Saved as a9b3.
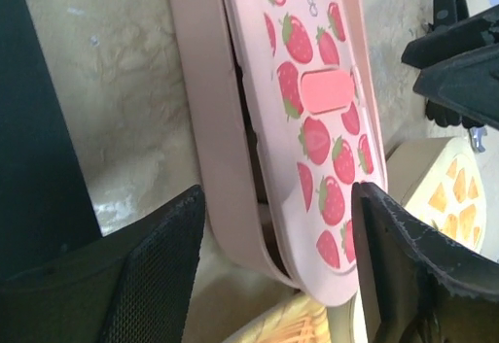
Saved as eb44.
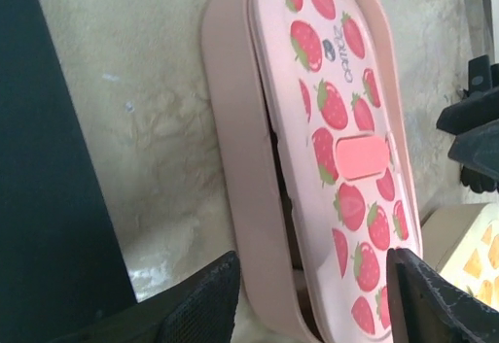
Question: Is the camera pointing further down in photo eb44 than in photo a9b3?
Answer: No

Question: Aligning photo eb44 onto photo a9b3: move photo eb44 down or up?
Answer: Up

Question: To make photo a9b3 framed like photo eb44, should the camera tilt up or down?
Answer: Up

